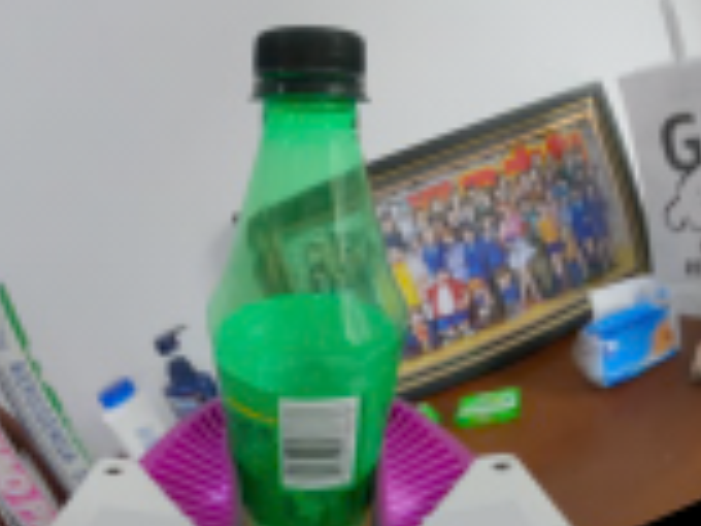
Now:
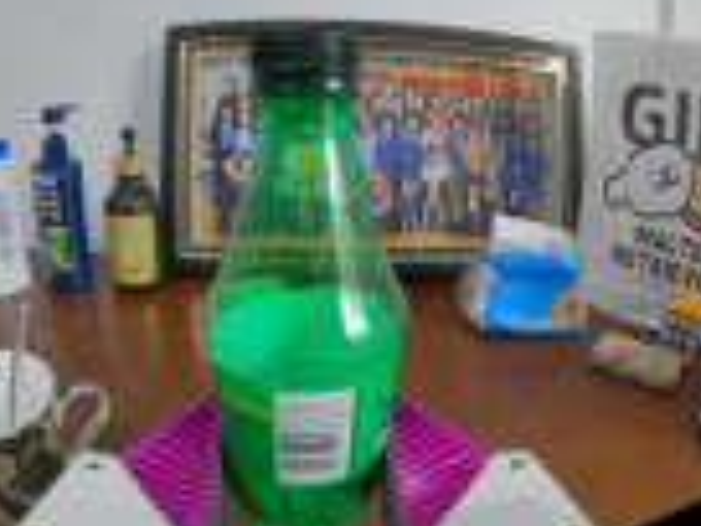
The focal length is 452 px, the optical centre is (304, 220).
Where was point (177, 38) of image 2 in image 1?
[253, 225]
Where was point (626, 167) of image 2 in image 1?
[678, 194]
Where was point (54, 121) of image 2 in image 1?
[170, 347]
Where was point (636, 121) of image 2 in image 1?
[677, 150]
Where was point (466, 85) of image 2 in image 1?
[518, 164]
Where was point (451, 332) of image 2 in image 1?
[578, 398]
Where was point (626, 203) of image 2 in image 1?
[686, 225]
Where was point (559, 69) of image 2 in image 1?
[589, 109]
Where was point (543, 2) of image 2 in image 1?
[550, 43]
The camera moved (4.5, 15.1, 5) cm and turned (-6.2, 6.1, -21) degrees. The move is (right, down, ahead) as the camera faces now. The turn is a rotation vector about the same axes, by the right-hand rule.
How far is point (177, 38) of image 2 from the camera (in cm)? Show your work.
Match in image 1: (253, 225)
Lens distortion: too large to triangulate
Depth by eye ≈ 57.5 cm
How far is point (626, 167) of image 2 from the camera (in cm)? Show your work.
Match in image 1: (678, 194)
Lens distortion: too large to triangulate
Depth by eye ≈ 44.1 cm
